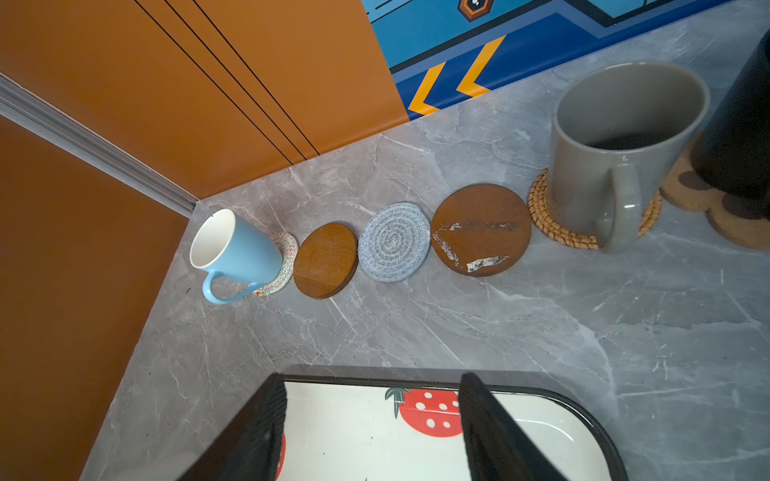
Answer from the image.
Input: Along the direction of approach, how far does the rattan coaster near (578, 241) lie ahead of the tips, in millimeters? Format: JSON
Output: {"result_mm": 168}
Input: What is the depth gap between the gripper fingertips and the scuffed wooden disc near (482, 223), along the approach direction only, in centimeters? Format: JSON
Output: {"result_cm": 21.7}
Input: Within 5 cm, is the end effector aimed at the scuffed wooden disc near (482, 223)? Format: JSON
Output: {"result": false}
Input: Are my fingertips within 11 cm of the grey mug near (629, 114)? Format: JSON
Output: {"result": false}
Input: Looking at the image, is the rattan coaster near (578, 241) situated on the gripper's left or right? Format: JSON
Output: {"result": "right"}
